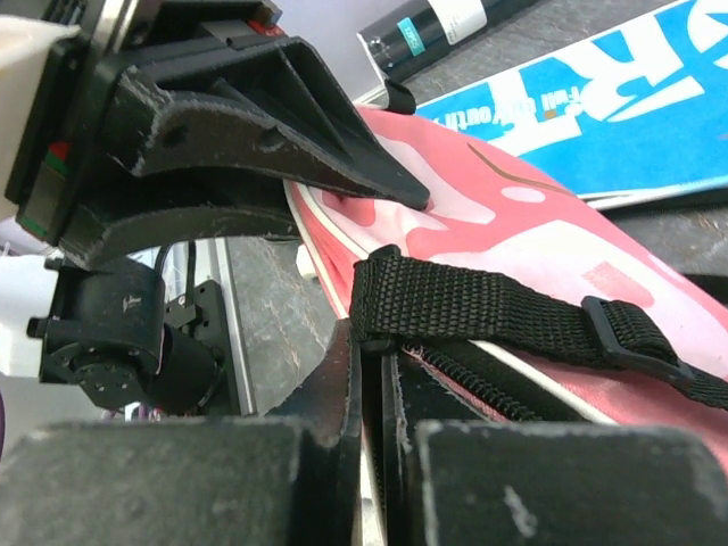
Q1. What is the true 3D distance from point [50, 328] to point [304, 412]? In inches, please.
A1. 10.6 in.

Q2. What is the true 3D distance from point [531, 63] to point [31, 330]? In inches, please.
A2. 17.0 in.

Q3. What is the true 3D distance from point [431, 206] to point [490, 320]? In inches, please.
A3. 3.5 in.

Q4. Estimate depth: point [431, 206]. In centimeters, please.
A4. 19.8 cm.

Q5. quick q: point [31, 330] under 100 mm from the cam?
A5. No.

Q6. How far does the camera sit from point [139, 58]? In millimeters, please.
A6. 114 mm.

